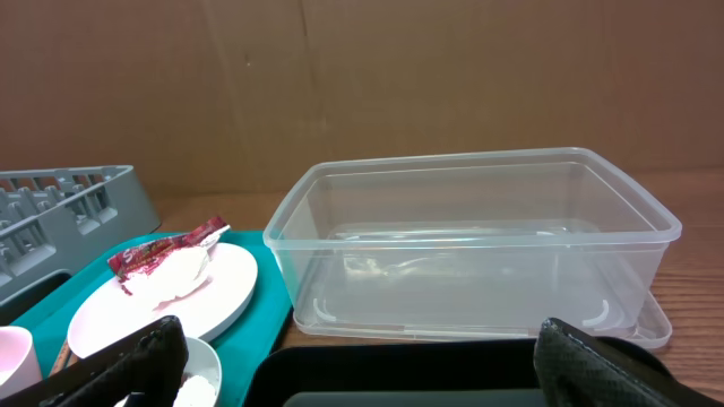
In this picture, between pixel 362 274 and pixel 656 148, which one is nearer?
pixel 362 274

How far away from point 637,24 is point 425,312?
18.79 inches

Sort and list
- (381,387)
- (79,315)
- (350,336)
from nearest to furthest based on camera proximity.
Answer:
(381,387), (350,336), (79,315)

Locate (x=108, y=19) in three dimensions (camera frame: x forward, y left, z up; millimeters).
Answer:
(576, 397, 289)

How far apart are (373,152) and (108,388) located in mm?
562

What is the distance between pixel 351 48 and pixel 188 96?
0.290m

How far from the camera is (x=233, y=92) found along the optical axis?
0.599 m

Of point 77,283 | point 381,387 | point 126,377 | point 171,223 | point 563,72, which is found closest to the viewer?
point 126,377

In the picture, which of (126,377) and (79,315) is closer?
(126,377)

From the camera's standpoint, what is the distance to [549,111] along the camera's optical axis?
21.31 inches

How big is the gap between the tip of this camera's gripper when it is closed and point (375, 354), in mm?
188

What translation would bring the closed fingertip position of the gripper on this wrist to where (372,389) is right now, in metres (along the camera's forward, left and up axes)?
(0.183, -0.011, -0.107)

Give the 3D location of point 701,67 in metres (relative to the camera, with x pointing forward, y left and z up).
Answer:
(0.488, -0.460, 0.181)

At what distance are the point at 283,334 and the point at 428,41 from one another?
431 mm

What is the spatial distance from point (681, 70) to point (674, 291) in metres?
0.339

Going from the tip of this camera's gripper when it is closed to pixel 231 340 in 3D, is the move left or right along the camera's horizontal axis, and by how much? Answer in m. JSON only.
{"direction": "left", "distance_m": 0.119}

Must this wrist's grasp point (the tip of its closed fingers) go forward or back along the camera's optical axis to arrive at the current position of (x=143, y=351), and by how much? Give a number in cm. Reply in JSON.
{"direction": "back", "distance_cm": 1.8}

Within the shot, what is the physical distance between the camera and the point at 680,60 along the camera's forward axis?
0.488 meters

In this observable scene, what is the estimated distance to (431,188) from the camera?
442 millimetres

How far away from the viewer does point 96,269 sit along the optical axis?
47.4cm

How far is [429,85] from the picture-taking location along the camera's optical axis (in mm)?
549

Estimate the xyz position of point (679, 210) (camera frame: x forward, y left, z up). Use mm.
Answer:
(448, -396, -11)

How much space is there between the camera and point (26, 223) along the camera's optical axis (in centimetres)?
41.2

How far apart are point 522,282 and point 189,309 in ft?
1.062

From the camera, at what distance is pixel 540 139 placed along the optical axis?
56.2 centimetres

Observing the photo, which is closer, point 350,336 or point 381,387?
point 381,387

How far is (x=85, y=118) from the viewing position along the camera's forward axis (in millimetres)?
667
